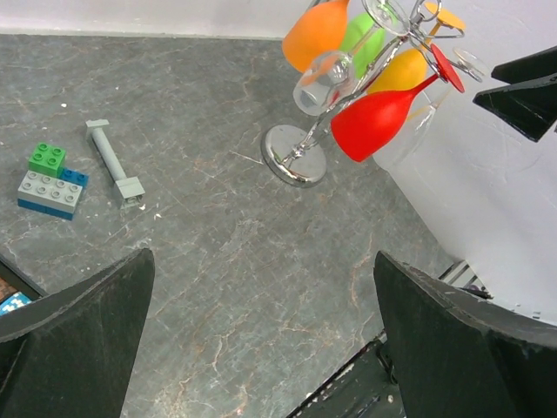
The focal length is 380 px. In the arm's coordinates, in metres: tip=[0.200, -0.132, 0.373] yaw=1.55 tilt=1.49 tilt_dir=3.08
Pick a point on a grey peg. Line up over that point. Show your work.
Grey peg: pixel (129, 191)
Going straight down, the gripper lands at: (118, 391)
Error right in the picture ~ -0.042 m (measured in the arm's xy plane; from this camera angle, the point appears right of the landing spot)
Error up in the picture ~ 0.243 m
Picture right, in the arm's axes = (cos(yaw), sin(yaw)) = (cos(1.55), sin(1.55)) = (0.021, 1.000)
Picture up, in the arm's axes = (-sin(yaw), cos(yaw)) = (-1.000, 0.021)
Move = error right * picture right + error up * picture up = -0.042 * (0.021, 1.000) + 0.243 * (-1.000, 0.021) = (-0.244, -0.037) m
Target = tip + move = (0.200, -0.132) + (-0.244, -0.037) = (-0.044, -0.169) m
Distance to move = sqrt((-0.244)**2 + (-0.037)**2) = 0.247 m
Lined up before moving (within 0.02 m)? 0.247 >= 0.02, so no
